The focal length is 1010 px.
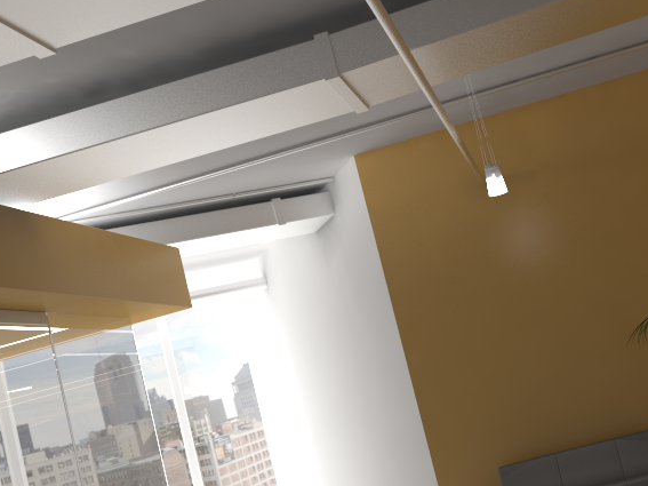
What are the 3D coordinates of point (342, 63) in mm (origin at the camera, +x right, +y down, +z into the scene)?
(132, -1249, 7117)

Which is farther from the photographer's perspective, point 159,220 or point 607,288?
point 159,220

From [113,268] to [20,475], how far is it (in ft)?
7.50

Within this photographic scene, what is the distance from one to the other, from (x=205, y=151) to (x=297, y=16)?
156cm

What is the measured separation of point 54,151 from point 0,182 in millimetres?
599

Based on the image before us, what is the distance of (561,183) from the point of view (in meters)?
11.0

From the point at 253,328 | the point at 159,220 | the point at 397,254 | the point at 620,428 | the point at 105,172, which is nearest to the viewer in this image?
the point at 105,172

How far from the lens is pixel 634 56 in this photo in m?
10.2

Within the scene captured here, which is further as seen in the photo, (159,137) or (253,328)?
(253,328)

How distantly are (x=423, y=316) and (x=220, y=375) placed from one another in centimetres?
828

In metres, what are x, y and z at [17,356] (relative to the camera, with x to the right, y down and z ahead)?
(-2.58, 0.96, 8.84)

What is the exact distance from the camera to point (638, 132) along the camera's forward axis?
10.8 m

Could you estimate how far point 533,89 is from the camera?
1060 centimetres

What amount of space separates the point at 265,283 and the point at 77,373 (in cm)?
705

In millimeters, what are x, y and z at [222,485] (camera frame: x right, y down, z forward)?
(-1811, 4346, 18327)

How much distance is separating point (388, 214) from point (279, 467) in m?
8.31

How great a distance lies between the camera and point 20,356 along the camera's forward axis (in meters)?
8.88

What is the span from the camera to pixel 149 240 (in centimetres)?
1196

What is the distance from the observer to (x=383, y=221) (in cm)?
1142

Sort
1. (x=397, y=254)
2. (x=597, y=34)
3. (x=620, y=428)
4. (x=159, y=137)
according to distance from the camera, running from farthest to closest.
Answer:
(x=397, y=254) > (x=620, y=428) > (x=597, y=34) > (x=159, y=137)

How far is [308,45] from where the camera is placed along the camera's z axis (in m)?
7.19

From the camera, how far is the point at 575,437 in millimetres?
10647

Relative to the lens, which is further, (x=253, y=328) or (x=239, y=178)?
(x=253, y=328)
